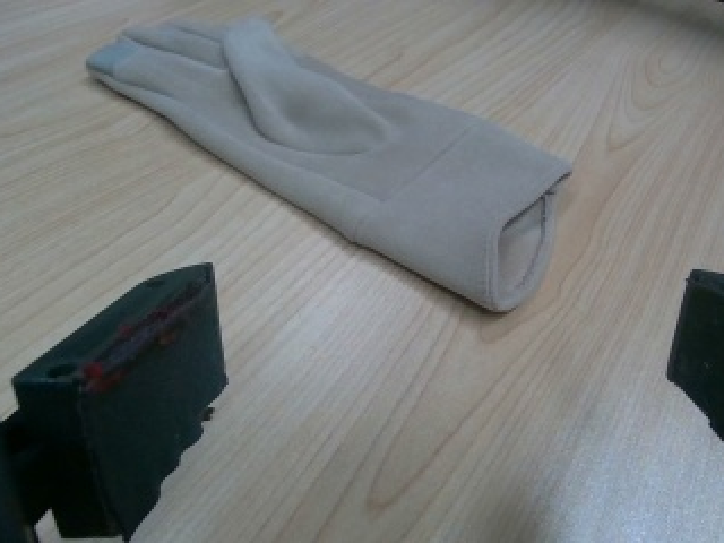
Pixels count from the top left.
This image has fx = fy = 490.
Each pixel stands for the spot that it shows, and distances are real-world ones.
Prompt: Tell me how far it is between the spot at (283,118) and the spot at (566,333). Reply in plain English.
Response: distance from the spot at (283,118) to the spot at (566,333) is roughly 15.0 centimeters

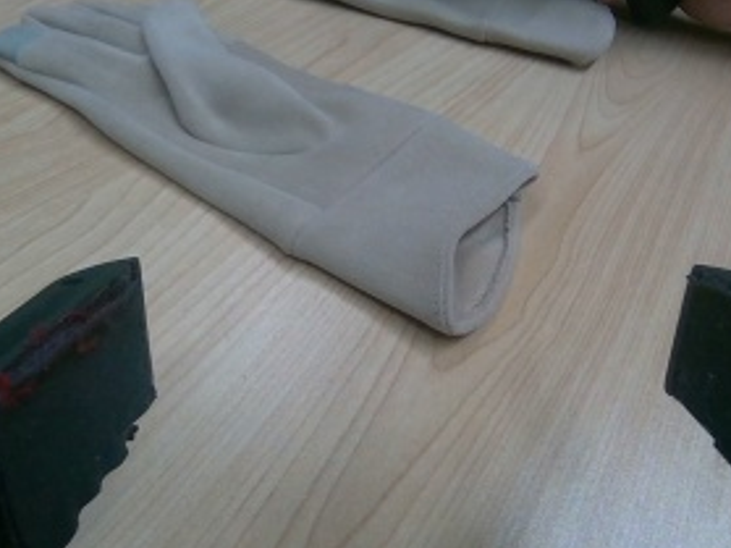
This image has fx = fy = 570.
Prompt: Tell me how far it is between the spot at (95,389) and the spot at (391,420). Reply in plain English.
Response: distance from the spot at (95,389) to the spot at (391,420) is roughly 8.3 centimeters

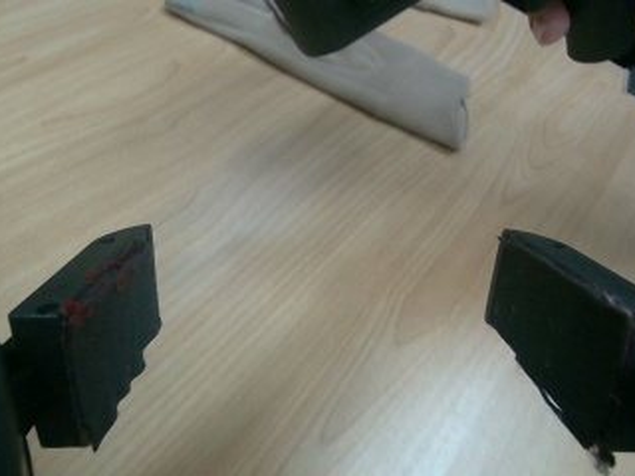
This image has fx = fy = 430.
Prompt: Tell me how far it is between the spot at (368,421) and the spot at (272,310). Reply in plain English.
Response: distance from the spot at (368,421) to the spot at (272,310) is roughly 6.5 centimeters

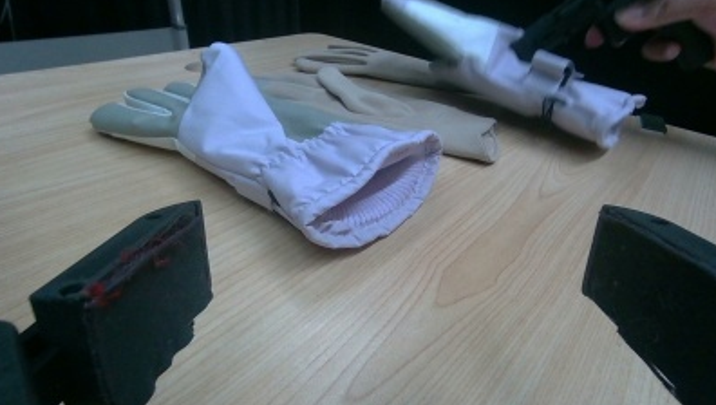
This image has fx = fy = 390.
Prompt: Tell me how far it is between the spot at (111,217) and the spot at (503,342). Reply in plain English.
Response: distance from the spot at (111,217) to the spot at (503,342) is roughly 20.3 centimeters

